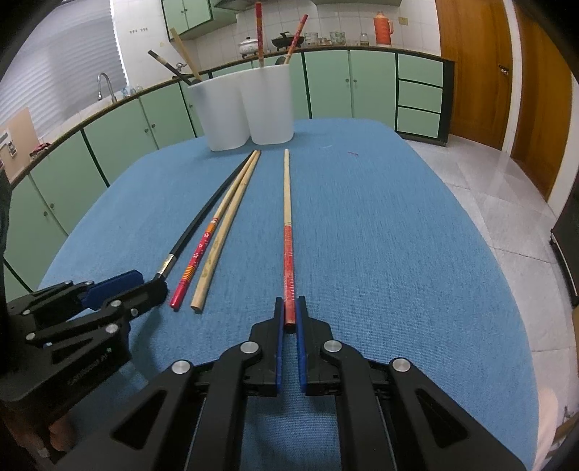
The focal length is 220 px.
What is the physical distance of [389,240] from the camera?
0.483 ft

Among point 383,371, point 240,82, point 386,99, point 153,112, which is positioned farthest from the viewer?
point 386,99

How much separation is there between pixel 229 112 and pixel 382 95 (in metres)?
1.633

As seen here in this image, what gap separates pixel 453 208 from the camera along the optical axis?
0.537 ft

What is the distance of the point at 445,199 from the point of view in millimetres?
174

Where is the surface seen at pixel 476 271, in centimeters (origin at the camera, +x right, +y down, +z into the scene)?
(13.2, 2.3, 11.4)

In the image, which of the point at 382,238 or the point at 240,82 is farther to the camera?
the point at 240,82

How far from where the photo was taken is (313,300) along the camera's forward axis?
0.122 m

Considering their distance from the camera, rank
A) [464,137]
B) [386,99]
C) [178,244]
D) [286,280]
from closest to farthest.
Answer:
[286,280] → [178,244] → [386,99] → [464,137]

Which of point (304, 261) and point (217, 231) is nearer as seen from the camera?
point (304, 261)

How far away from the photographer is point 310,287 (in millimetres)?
129

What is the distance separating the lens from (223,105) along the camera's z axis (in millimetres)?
269

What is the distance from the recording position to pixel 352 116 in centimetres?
159.6

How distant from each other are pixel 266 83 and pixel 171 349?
303 millimetres

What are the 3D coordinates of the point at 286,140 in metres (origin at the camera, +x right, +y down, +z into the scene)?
(-0.004, -0.141, 0.310)

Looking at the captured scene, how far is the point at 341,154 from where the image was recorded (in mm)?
255

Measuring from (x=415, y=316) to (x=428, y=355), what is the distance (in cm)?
2.5

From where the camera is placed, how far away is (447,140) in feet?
4.504

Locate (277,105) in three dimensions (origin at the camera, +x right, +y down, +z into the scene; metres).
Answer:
(-0.016, -0.179, 0.269)

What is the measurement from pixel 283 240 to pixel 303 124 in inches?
11.58

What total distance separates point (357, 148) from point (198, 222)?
0.694 ft

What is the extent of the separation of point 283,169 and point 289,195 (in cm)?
6.0

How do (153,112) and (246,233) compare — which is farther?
(153,112)
